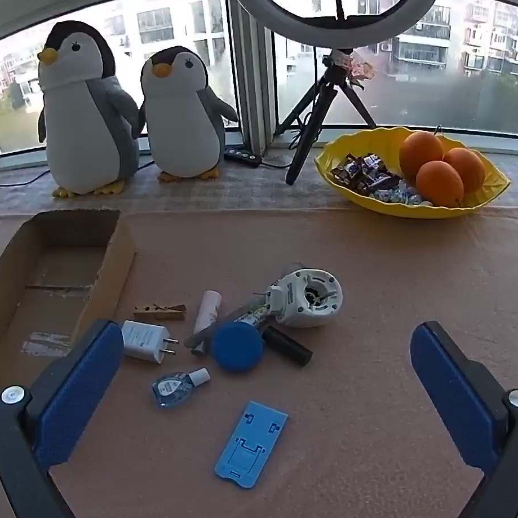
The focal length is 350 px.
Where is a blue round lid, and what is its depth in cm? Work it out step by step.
Location: (237, 345)
Opposite edges: (210, 346), (263, 346)
Apparent span = 263 - 210 = 53 px
Actual span ~ 5.1 cm
Distance from the camera = focal length * actual span / apparent span = 350 * 5.1 / 53 = 33.7 cm
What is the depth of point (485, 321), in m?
0.326
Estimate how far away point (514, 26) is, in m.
0.457
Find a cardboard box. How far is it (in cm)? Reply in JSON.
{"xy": [61, 271], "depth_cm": 41.3}
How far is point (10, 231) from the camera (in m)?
0.495
